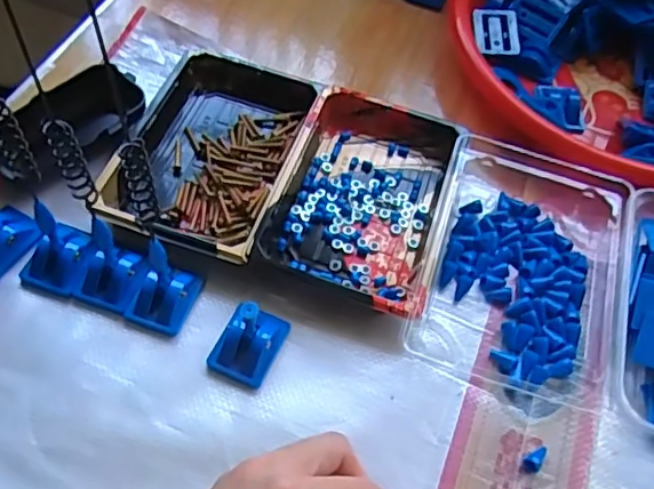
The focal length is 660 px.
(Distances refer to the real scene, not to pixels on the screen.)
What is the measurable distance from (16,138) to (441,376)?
0.315 metres

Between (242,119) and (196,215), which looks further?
(242,119)

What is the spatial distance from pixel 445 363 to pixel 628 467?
113mm

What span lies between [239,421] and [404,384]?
0.096 meters

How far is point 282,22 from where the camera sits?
0.561 m

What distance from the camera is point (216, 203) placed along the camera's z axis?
436 millimetres

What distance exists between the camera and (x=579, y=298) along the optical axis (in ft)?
1.372

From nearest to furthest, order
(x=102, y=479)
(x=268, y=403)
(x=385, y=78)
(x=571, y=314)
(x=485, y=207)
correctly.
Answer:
(x=102, y=479)
(x=268, y=403)
(x=571, y=314)
(x=485, y=207)
(x=385, y=78)

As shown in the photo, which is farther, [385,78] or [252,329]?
[385,78]

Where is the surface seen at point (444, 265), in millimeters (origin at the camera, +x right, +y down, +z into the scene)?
(75, 14, 422)

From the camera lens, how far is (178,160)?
1.495 feet

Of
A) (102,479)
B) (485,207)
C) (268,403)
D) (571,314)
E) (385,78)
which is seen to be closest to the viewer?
(102,479)

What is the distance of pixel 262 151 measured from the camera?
1.530 ft

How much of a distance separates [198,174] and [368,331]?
6.30 inches

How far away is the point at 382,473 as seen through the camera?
1.147 feet

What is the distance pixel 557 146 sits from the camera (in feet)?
1.575

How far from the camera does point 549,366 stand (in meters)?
0.389

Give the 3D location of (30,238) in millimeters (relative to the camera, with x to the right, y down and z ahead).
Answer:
(-183, -4, 407)

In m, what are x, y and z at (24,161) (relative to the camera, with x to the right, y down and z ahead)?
(-0.201, -0.055, 0.437)

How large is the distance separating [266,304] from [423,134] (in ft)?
0.598

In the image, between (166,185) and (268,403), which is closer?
(268,403)

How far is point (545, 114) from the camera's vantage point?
47.5 centimetres

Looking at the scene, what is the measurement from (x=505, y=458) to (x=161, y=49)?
39.0cm
